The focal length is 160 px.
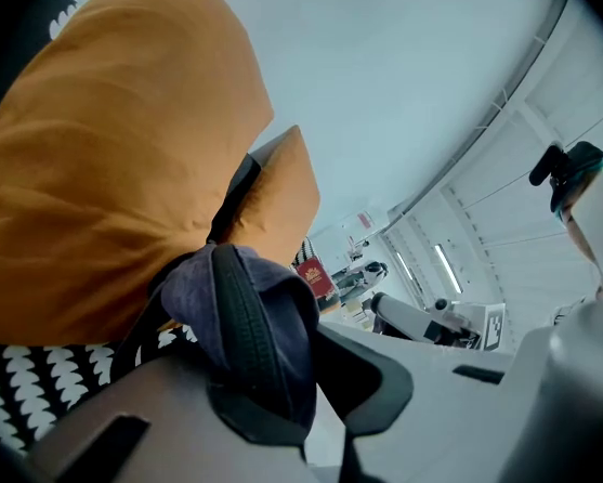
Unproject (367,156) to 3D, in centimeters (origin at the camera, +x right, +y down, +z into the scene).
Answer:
(36.9, -47.8, 82.2)

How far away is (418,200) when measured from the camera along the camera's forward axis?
2803 millimetres

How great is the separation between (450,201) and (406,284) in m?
3.009

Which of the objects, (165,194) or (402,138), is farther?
(402,138)

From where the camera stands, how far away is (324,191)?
97.4 centimetres

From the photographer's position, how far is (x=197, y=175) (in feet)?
0.580

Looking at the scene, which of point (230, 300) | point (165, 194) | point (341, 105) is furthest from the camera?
point (341, 105)

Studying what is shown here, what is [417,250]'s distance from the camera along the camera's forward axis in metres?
3.631

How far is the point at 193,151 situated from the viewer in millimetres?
157

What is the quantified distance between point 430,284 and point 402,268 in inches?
38.55

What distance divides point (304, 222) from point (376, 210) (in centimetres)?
122.0

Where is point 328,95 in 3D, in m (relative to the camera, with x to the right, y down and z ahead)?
(0.082, -0.447, 0.401)

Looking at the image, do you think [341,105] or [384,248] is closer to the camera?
[341,105]

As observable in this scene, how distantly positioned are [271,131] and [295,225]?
0.327 meters

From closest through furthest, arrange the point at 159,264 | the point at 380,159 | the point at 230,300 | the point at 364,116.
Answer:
the point at 230,300, the point at 159,264, the point at 364,116, the point at 380,159

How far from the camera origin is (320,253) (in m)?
1.688

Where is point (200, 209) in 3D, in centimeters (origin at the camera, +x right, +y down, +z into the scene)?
(-14.1, -4.5, 20.6)

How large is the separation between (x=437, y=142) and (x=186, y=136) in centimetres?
173.2

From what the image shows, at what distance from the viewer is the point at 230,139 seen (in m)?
0.200

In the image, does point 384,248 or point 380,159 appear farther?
point 384,248

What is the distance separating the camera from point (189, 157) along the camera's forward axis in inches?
6.17

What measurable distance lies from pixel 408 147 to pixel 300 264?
114.0 cm

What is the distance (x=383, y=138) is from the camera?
2.371ft
